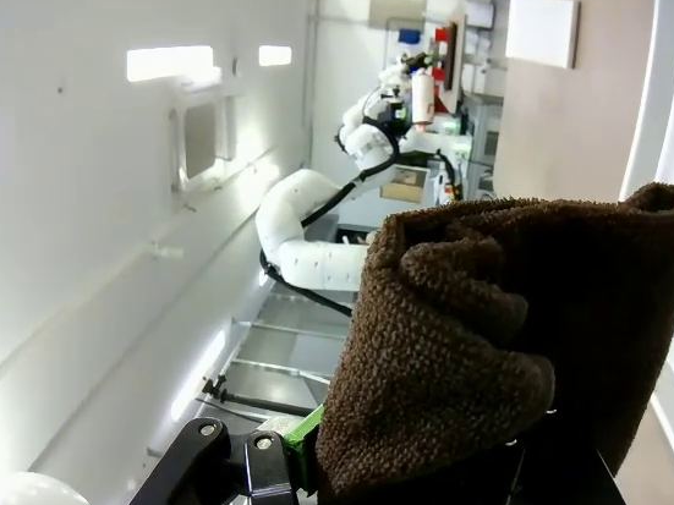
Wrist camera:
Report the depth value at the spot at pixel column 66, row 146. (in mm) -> 1749 mm
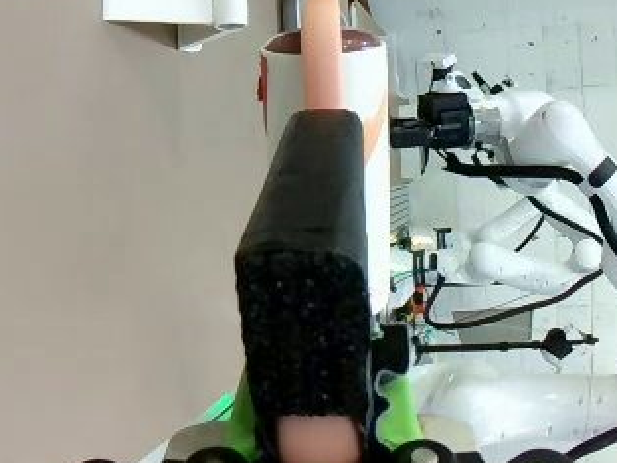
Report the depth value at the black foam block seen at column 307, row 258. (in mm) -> 90 mm
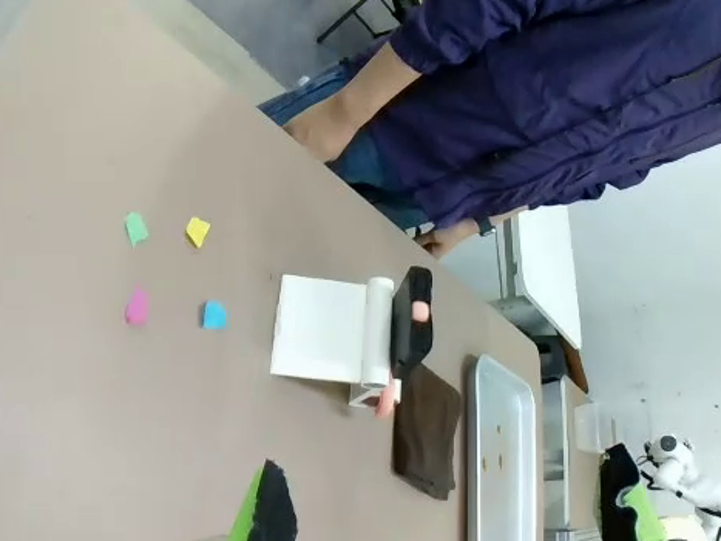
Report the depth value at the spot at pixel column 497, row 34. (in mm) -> 659 mm
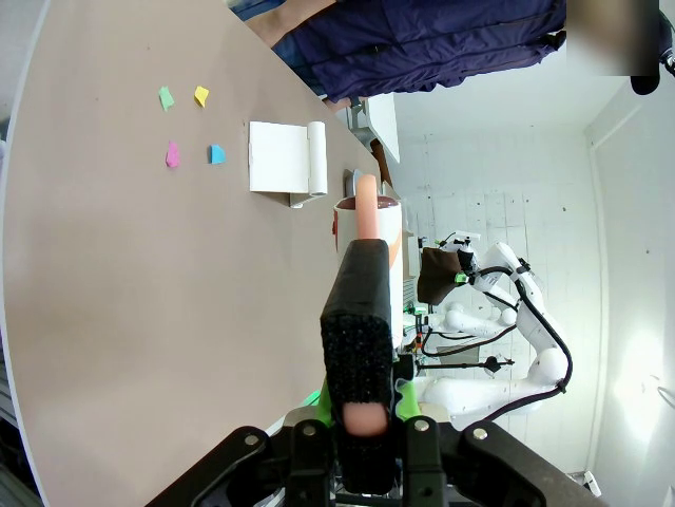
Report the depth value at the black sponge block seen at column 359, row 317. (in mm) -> 96 mm
